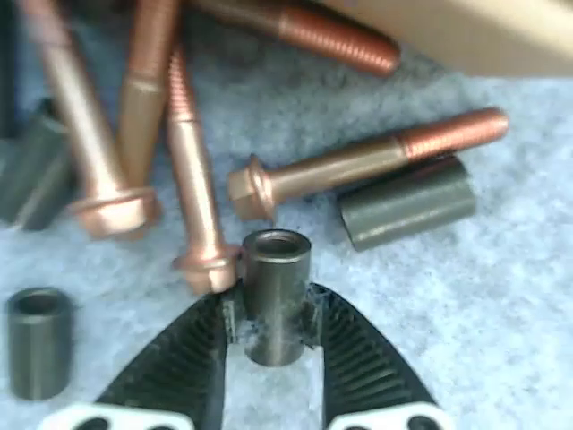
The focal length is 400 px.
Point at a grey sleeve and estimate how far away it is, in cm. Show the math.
Location: (407, 204)
Edges: (344, 223), (470, 180)
Apparent size = √((470 − 344)² + (223 − 180)²) = 133 px
Real size ≈ 3.7 cm
Distance = focal length × real size ÷ apparent size = 400 × 3.7 ÷ 133 = 11.1 cm
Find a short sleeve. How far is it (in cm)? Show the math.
Location: (38, 340)
Edges: (40, 288), (40, 399)
Apparent size = 399 − 288 = 111 px
Real size ≈ 3.7 cm
Distance = focal length × real size ÷ apparent size = 400 × 3.7 ÷ 111 = 13.3 cm
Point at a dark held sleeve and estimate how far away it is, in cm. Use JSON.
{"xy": [277, 263], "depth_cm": 10.1}
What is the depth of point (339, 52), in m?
0.104
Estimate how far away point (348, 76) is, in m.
0.111
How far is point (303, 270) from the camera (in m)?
0.106
